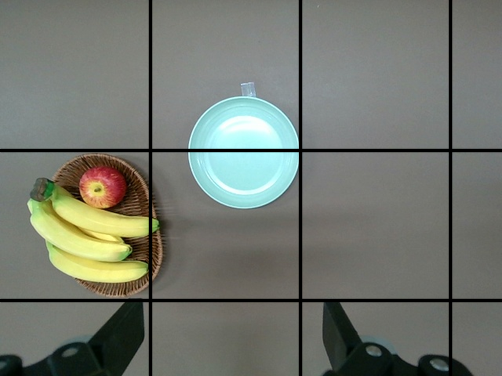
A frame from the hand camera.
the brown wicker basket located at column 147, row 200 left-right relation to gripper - Left.
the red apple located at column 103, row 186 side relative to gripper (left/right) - Left.
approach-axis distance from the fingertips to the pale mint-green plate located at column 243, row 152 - 40.1 cm.
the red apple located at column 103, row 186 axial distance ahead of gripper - 36.9 cm.
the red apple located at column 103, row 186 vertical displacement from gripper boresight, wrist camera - 3.8 cm up.
